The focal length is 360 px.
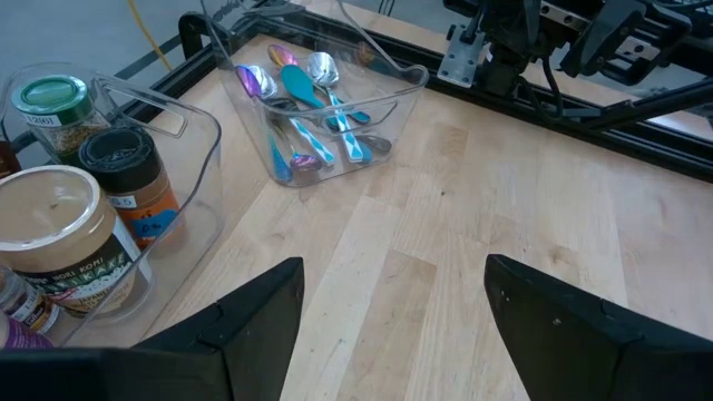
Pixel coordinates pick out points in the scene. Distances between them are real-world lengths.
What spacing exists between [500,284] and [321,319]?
0.725ft

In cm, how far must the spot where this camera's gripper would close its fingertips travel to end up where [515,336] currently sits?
3.8

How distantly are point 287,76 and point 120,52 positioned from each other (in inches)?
71.88

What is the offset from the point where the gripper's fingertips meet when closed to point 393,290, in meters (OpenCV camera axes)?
(0.020, 0.057, 0.209)

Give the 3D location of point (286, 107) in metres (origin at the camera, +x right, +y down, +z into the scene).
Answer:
(-0.088, -0.118, 0.439)

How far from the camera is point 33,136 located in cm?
27.7

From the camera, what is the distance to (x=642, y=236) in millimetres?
399

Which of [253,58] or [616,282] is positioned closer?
[616,282]

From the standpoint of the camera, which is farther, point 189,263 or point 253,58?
point 253,58

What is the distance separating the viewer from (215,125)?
0.853 feet

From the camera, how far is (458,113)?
49.1 centimetres

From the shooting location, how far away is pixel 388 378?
0.272 m

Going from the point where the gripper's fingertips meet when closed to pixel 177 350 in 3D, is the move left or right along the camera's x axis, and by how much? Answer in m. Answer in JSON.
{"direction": "left", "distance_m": 0.039}

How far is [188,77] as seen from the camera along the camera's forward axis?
441 millimetres

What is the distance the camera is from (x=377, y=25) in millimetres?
608

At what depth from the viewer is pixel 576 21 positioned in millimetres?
301

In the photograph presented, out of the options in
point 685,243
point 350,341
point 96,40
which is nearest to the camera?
point 350,341

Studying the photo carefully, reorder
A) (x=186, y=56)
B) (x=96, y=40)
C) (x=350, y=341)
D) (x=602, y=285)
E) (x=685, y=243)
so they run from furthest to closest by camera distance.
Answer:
(x=96, y=40) > (x=186, y=56) > (x=685, y=243) > (x=602, y=285) > (x=350, y=341)

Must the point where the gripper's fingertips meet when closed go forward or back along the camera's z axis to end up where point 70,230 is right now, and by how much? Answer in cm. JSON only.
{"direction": "forward", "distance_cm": 7.6}

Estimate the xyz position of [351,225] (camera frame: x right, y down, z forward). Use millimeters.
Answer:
(-8, 21, 355)

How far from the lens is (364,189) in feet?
1.262

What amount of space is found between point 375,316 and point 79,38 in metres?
2.287

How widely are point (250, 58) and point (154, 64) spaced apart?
1.596 metres

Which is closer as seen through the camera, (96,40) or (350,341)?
(350,341)

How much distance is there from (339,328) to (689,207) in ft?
1.503

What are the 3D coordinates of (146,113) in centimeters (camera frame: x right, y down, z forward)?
(-22.9, -9.8, 38.4)

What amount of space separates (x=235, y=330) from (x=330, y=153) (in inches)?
12.68
